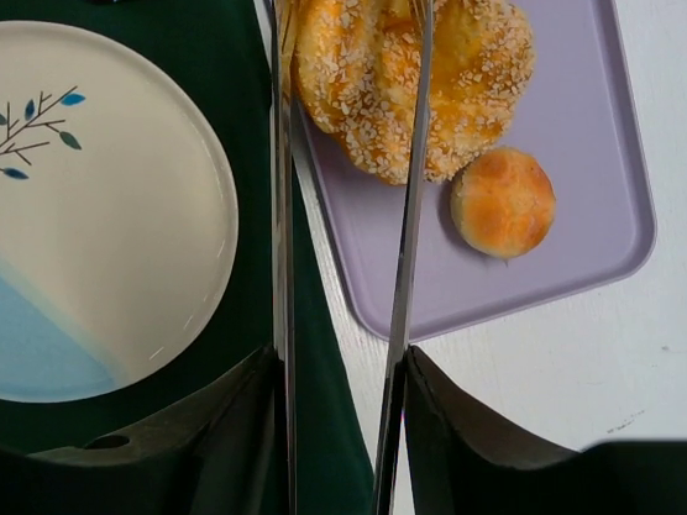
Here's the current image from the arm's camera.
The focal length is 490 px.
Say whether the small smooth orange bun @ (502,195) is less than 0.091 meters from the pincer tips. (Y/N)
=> N
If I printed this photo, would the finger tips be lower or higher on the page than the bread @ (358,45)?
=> lower
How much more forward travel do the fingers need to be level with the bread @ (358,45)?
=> 13.6 centimeters
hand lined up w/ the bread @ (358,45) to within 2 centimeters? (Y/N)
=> N
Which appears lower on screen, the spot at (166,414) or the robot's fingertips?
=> the spot at (166,414)
